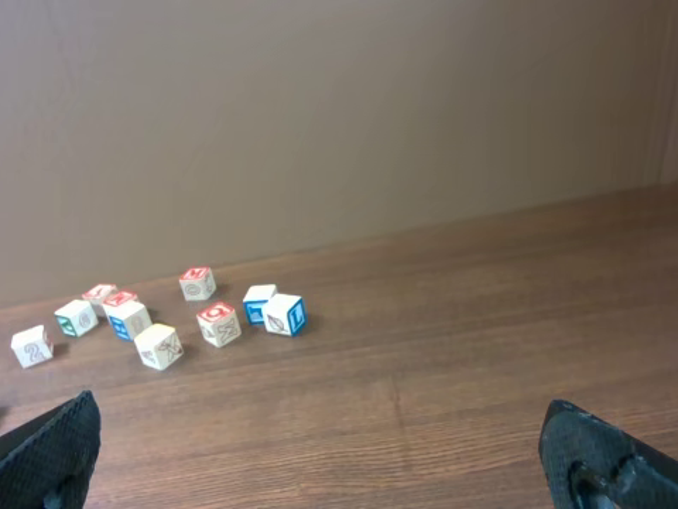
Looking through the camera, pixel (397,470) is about 299 millimetres away.
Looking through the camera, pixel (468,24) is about 540 millimetres away.
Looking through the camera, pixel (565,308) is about 426 millimetres away.
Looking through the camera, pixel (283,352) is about 432 millimetres away.
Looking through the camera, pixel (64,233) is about 590 millimetres away.
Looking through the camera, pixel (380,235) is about 640 millimetres away.
